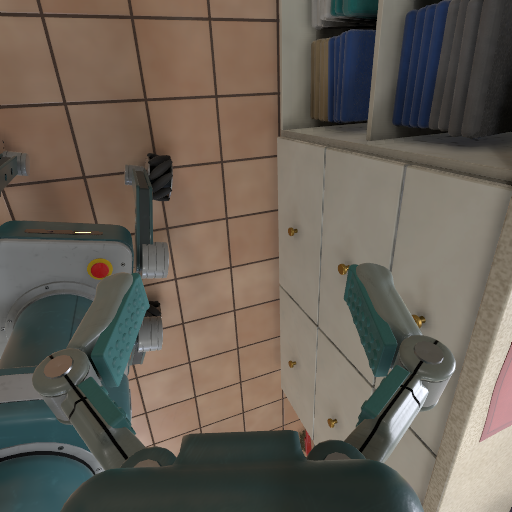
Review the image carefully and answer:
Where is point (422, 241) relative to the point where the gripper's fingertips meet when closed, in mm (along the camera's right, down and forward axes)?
(302, -36, 488)

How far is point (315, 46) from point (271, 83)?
186 millimetres

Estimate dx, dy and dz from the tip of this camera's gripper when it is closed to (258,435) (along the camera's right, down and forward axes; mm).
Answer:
(4, 23, -58)

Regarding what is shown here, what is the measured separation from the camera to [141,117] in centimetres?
101.9

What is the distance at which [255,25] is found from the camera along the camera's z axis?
1033mm

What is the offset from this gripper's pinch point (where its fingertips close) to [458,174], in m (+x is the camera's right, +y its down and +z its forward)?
(0.320, -0.137, 0.411)

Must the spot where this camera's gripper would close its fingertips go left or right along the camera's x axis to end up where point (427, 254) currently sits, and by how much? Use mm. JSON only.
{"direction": "right", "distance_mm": 308}

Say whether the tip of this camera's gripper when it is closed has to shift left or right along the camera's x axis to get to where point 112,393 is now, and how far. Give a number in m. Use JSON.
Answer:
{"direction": "left", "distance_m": 0.169}

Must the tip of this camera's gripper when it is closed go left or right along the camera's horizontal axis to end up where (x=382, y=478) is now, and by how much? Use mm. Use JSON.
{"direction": "right", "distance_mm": 23}

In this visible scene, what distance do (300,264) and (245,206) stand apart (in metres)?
0.316

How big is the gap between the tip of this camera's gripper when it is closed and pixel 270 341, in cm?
149.4

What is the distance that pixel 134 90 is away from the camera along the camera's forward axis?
38.79 inches

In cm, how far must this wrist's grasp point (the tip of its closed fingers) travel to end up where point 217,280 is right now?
122.6

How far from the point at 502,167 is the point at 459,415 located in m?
0.413

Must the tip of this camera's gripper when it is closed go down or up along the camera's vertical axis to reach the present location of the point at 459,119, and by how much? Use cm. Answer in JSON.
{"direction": "up", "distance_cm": 25.9}

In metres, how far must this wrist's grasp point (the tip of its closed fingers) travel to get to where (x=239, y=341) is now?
1.426

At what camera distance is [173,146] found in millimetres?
1083

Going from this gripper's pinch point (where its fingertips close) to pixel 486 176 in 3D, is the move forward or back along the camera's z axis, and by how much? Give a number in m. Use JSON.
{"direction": "forward", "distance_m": 0.377}

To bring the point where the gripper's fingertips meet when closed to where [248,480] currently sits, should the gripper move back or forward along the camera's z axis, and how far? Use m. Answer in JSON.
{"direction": "back", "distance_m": 0.067}

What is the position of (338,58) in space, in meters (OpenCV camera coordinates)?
(0.220, -0.528, 0.908)
